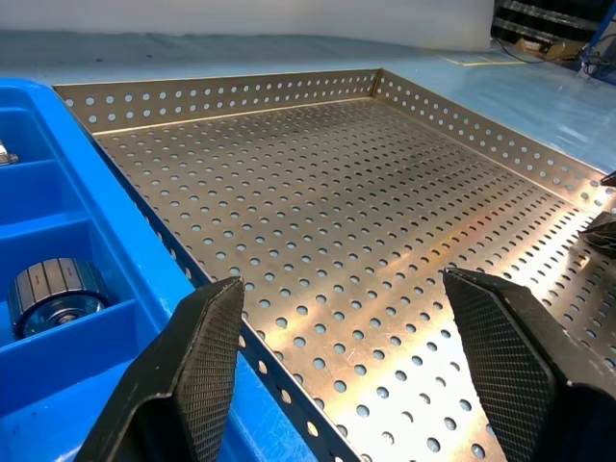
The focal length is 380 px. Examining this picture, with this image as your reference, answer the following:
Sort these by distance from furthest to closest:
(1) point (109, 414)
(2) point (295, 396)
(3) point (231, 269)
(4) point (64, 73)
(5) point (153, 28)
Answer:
(5) point (153, 28) → (4) point (64, 73) → (3) point (231, 269) → (2) point (295, 396) → (1) point (109, 414)

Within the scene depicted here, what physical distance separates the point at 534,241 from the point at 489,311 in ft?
1.008

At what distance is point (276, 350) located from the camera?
0.202m

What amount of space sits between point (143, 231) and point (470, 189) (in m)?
0.340

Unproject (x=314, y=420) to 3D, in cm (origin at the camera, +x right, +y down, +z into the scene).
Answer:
(0.2, 7.0, 14.3)

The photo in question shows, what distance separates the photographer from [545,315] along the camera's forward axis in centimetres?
7.3

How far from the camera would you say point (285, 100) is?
18.28 inches

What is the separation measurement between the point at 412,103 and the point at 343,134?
0.154m

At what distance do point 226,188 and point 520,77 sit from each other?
0.866m

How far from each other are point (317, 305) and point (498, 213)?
234 mm

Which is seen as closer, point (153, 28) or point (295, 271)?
point (295, 271)

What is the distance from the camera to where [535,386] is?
64 mm

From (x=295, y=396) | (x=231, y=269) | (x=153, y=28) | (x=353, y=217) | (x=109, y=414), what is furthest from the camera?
(x=153, y=28)

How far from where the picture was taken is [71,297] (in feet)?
0.492

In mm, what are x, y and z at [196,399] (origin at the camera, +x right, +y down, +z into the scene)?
(-20, 30, 69)

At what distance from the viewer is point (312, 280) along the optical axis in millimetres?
247

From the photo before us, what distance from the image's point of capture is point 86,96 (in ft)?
1.072

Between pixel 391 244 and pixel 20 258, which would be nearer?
pixel 20 258

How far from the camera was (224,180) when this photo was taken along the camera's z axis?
0.323 m

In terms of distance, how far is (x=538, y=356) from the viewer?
0.065 meters

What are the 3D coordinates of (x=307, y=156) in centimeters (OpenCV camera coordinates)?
(-0.2, -7.8, 38.2)

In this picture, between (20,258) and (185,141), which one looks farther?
(185,141)

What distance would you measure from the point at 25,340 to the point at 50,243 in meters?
0.057
